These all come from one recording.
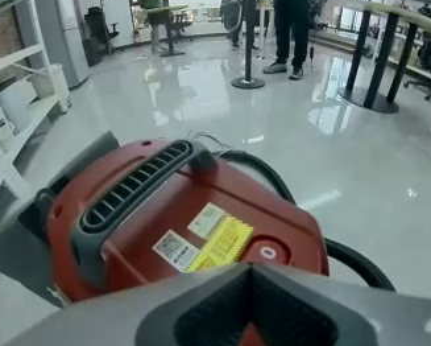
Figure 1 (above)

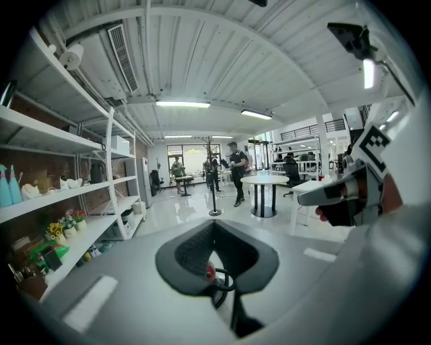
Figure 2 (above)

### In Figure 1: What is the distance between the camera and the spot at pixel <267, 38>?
As far as I can tell, the spot at pixel <267, 38> is 382 cm from the camera.

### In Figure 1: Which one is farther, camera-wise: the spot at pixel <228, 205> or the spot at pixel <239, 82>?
Out of the spot at pixel <228, 205> and the spot at pixel <239, 82>, the one further from the camera is the spot at pixel <239, 82>.

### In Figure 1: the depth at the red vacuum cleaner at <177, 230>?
The estimated depth of the red vacuum cleaner at <177, 230> from the camera is 16 cm.

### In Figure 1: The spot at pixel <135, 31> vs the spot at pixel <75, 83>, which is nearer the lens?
For the spot at pixel <135, 31> versus the spot at pixel <75, 83>, closer to the camera is the spot at pixel <75, 83>.

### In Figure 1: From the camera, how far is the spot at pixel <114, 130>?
From the lens, the spot at pixel <114, 130> is about 115 cm away.

